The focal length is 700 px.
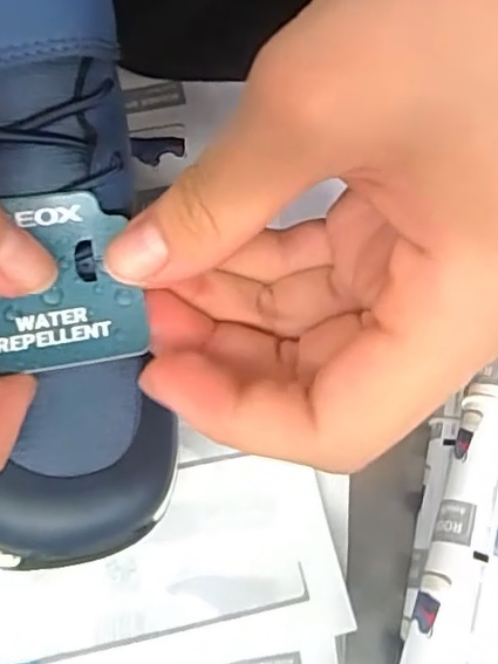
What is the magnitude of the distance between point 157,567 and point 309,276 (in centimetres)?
9.2

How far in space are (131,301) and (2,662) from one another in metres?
0.096

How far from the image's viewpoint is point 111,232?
0.524ft

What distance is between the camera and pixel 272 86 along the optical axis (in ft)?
0.420

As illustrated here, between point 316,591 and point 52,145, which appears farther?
point 316,591

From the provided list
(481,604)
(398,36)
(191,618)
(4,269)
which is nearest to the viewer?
(398,36)

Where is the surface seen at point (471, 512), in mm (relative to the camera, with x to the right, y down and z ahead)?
(54, 44, 173)

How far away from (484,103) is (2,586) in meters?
0.158

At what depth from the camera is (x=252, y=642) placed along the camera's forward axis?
190 mm

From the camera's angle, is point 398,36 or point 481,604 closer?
point 398,36

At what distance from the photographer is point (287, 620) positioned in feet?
0.634

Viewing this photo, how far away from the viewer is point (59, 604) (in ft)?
0.597

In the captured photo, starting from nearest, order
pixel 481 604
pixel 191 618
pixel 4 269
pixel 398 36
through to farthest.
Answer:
pixel 398 36 → pixel 4 269 → pixel 481 604 → pixel 191 618

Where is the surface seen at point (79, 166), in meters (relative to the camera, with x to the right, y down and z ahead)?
(-0.040, -0.039, 0.163)

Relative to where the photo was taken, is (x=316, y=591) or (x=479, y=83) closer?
(x=479, y=83)

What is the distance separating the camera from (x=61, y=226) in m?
0.158

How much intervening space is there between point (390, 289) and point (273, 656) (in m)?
0.116

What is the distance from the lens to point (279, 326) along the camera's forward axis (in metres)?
0.167

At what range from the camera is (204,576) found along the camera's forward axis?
19.5cm

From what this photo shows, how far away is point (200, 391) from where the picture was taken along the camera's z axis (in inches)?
5.44

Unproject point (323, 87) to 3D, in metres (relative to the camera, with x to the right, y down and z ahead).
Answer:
(0.013, -0.043, 0.123)

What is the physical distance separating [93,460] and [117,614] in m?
0.054
